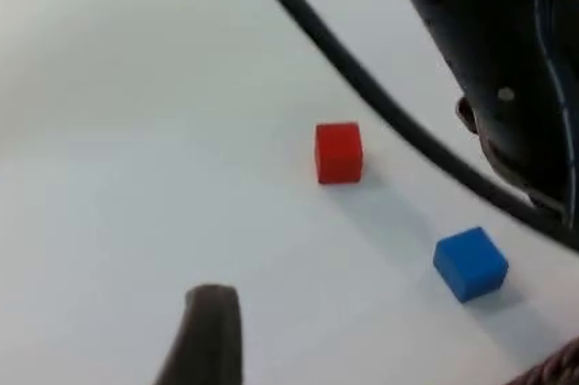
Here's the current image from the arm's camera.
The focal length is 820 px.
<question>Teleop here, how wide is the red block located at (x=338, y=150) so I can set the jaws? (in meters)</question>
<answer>0.030 m</answer>
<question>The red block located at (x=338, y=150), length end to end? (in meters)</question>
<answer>0.042 m</answer>
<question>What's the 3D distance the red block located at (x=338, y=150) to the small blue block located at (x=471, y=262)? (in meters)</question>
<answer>0.109 m</answer>
